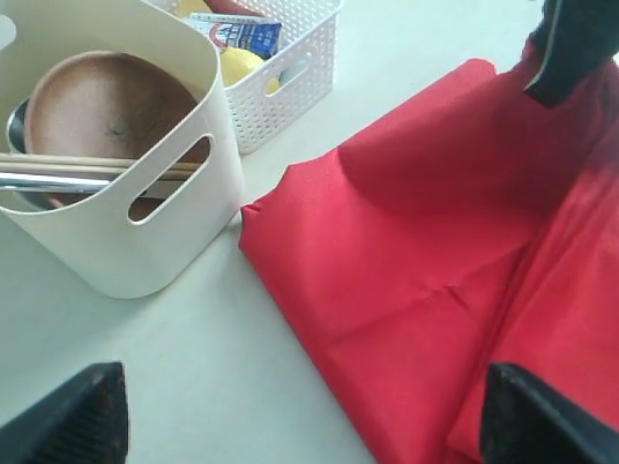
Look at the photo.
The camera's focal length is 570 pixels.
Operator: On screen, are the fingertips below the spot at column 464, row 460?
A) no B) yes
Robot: A
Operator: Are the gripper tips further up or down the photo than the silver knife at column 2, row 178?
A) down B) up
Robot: A
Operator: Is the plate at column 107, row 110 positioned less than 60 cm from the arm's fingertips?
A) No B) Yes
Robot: B
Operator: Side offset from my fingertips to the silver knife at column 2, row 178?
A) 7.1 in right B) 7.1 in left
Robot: B
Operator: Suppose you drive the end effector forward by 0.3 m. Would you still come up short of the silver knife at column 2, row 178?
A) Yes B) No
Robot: B
